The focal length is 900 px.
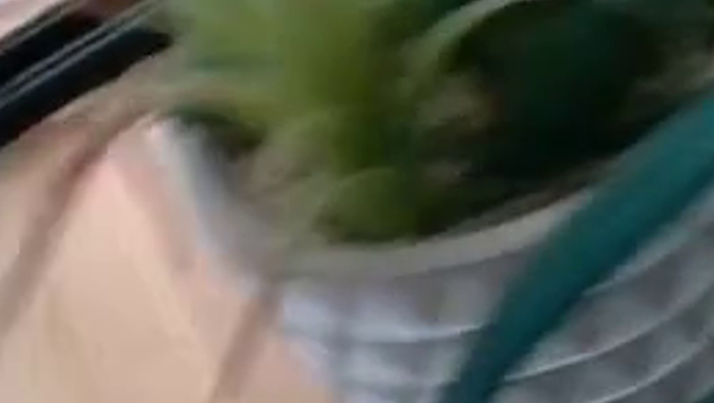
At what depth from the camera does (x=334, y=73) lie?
148mm

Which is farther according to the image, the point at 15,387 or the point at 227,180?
the point at 15,387

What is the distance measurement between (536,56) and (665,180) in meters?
0.029

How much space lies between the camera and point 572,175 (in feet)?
0.495

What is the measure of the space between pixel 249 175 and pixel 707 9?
0.297 ft

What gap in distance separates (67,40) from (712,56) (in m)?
0.418

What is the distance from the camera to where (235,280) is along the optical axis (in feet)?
1.141

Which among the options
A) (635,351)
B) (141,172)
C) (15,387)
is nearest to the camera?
(635,351)

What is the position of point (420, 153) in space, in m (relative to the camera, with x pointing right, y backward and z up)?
(0.011, -0.152, 0.008)

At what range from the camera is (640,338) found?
0.543 feet

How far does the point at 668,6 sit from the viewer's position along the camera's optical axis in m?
0.150

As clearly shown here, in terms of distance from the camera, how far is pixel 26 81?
483mm

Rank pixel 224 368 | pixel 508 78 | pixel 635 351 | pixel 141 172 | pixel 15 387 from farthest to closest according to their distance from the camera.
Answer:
pixel 141 172, pixel 15 387, pixel 224 368, pixel 635 351, pixel 508 78

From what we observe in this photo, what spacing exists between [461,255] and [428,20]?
38 mm

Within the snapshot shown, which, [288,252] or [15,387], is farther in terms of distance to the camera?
[15,387]

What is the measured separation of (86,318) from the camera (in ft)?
1.195

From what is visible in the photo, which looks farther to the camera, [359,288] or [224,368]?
[224,368]

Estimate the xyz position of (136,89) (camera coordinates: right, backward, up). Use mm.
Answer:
(-112, -475, 56)

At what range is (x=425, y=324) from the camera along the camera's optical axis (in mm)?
159

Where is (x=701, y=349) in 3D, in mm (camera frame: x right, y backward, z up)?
(70, -176, -30)

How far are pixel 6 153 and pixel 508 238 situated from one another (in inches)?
15.26

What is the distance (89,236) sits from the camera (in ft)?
1.317
